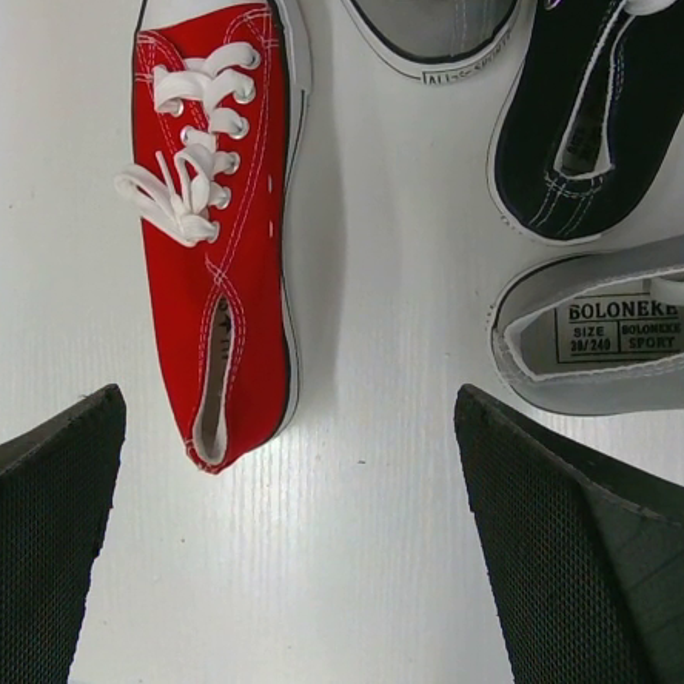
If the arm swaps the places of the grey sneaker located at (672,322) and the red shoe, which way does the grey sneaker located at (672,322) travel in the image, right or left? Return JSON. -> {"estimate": "left"}
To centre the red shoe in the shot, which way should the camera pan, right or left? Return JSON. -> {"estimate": "left"}
